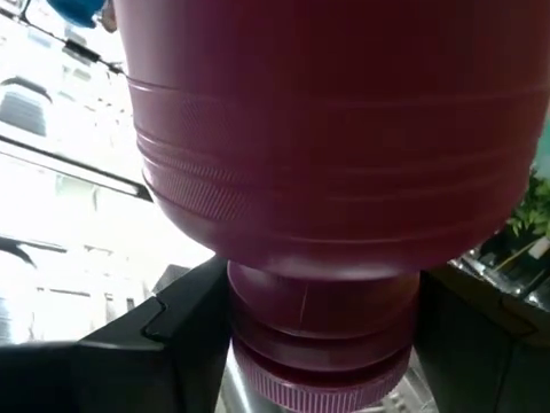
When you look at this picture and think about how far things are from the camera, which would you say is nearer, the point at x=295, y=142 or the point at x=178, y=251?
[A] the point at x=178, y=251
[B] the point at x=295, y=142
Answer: B
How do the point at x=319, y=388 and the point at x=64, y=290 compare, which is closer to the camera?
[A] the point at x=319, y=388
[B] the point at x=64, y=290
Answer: A
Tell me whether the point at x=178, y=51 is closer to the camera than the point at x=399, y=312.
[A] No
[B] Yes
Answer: B
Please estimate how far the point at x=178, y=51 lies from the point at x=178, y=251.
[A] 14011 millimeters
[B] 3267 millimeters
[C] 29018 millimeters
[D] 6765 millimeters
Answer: B
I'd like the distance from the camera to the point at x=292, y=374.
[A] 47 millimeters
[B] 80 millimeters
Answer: B
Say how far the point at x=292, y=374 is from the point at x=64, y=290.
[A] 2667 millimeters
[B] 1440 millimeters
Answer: A
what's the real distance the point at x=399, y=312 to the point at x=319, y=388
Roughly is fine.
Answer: 23 millimeters
